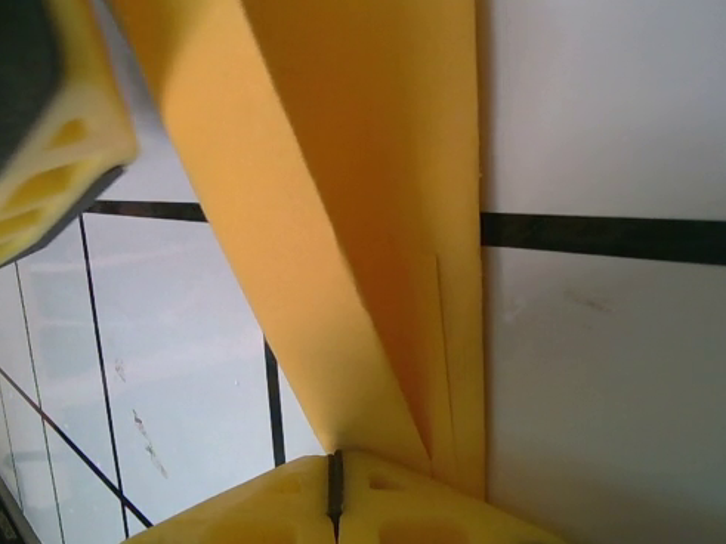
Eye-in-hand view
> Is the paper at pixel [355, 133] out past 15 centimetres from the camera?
no
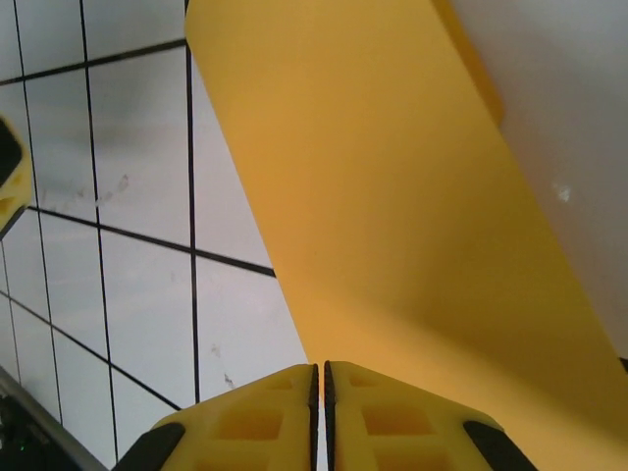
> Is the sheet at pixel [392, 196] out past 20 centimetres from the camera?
no
